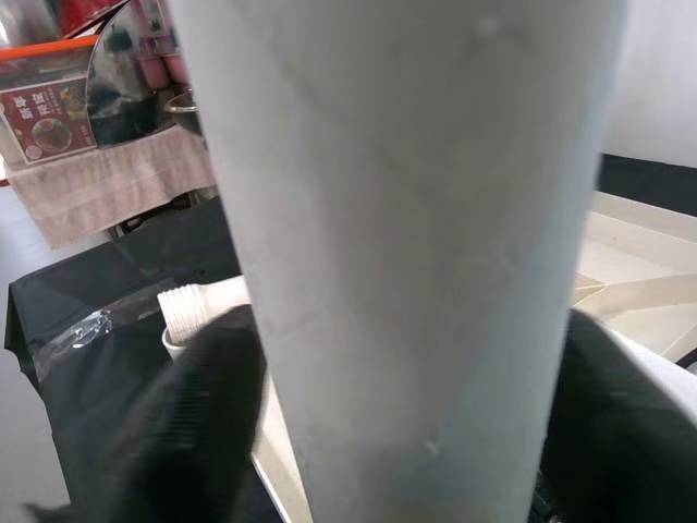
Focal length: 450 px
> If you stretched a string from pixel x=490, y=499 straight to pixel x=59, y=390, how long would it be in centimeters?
48.6 cm
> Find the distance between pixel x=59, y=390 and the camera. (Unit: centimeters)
43.0 cm
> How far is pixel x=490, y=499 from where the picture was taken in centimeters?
6.5 cm
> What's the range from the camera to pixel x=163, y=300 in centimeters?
39.9 cm
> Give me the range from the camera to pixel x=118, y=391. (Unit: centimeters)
40.9 cm
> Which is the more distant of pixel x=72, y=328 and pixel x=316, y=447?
pixel x=72, y=328
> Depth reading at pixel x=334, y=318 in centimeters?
5.5 cm
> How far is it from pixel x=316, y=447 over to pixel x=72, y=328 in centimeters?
53.5 cm
